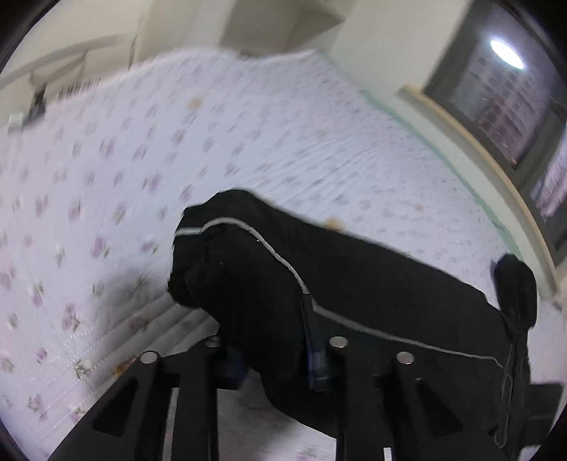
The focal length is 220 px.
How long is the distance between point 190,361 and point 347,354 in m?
0.059

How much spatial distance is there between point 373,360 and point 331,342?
19mm

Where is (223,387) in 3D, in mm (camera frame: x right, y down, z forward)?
(-23, 59, 71)

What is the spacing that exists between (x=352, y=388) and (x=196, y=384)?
5.0 cm

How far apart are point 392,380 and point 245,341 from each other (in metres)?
0.061

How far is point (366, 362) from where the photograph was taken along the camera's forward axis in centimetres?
6.7

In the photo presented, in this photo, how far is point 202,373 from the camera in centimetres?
6.1

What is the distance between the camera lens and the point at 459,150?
1.766ft

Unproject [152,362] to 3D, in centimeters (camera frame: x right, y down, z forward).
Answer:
(-4.9, 4.7, 6.4)

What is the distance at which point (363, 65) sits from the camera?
22.56 inches

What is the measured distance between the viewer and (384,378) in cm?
6.3

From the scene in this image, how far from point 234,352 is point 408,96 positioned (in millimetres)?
864

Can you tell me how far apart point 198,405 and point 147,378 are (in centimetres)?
2.5

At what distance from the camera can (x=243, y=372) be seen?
75 mm

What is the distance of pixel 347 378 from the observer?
59 mm

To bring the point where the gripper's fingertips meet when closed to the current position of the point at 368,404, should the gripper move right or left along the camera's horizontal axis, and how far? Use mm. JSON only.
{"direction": "right", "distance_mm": 26}

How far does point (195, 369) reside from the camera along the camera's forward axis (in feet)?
0.205

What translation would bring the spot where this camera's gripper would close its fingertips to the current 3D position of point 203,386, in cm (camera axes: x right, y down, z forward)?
(-2.4, 1.2, -7.6)

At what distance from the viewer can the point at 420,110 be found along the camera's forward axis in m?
0.557

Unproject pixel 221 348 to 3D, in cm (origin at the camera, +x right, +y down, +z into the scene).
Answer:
(-2.4, 4.5, 8.0)
